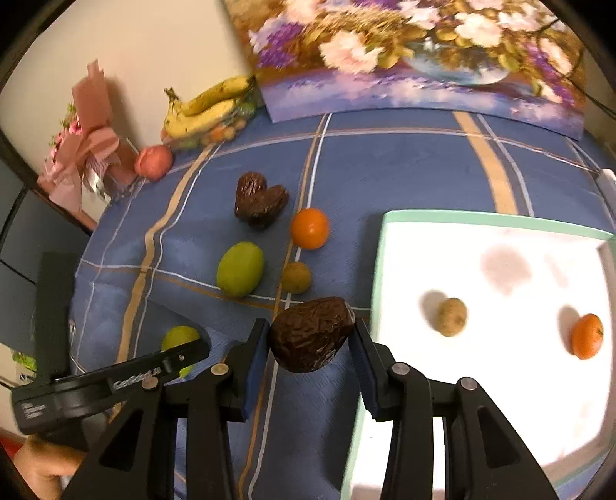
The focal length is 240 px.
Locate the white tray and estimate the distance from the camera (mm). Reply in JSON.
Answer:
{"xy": [388, 219], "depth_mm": 173}

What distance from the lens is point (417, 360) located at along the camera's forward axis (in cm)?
14.4

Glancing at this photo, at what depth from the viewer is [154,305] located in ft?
0.802

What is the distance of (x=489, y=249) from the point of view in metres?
0.157

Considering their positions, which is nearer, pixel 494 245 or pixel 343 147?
pixel 494 245

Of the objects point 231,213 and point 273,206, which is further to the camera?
point 231,213

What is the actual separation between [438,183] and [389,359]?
0.187m

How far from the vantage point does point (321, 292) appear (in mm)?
192

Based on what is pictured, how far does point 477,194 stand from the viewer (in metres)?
0.177

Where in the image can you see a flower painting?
[416,57]

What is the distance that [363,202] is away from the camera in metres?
0.215

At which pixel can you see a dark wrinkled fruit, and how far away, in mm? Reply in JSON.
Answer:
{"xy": [311, 334], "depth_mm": 104}

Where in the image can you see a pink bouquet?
(82,153)

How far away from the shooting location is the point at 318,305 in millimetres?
113

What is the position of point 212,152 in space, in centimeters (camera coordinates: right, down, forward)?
(-17.0, -20.1, 36.5)

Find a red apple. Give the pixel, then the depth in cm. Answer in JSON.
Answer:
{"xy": [153, 162], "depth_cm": 36.5}

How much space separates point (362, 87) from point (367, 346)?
342mm

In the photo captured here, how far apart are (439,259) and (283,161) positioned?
0.708 feet

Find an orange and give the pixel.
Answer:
[587, 335]

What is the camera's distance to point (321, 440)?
0.138 meters

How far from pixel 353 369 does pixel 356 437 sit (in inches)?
2.09

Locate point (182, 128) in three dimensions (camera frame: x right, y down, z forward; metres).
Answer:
(-0.231, -0.252, 0.341)

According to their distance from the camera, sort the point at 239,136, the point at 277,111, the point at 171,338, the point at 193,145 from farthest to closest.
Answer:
the point at 193,145 → the point at 239,136 → the point at 277,111 → the point at 171,338
